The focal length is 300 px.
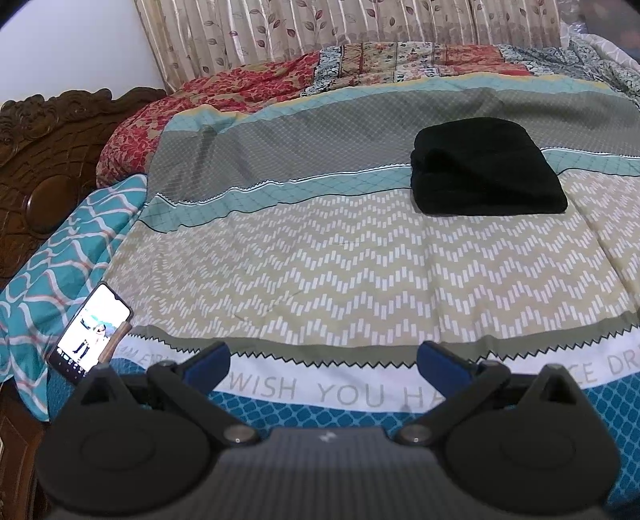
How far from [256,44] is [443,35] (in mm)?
803

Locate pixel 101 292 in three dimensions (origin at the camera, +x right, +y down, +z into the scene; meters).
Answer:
(-0.348, 0.030, 0.360)

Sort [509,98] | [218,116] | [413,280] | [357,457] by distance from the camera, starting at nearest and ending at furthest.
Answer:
[357,457], [413,280], [509,98], [218,116]

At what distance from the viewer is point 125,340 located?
0.336 metres

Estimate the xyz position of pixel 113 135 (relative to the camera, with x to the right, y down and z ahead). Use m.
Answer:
(-0.681, -0.437, 0.687)

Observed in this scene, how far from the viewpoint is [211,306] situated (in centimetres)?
33.4

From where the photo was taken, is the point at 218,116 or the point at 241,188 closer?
the point at 241,188

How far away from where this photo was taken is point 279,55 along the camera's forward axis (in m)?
1.015

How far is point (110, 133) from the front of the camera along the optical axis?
31.43 inches

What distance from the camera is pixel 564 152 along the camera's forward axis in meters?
0.360

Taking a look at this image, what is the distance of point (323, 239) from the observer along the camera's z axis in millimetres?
371

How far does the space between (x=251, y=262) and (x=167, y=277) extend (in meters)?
0.167

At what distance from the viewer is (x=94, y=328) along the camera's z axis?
1.113ft

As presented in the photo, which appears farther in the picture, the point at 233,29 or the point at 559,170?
the point at 233,29

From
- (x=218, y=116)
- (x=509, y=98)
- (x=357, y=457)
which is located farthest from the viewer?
(x=218, y=116)

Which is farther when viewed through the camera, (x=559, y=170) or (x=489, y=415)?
(x=559, y=170)

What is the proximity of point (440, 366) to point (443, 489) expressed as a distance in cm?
7.8

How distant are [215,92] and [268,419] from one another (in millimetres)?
1031

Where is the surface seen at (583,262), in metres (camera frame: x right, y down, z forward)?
(0.268, -0.012, 0.225)

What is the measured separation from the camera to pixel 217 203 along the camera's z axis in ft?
1.855

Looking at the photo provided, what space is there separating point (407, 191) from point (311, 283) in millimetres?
206

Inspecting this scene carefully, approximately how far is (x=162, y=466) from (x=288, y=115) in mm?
724

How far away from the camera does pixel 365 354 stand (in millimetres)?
242
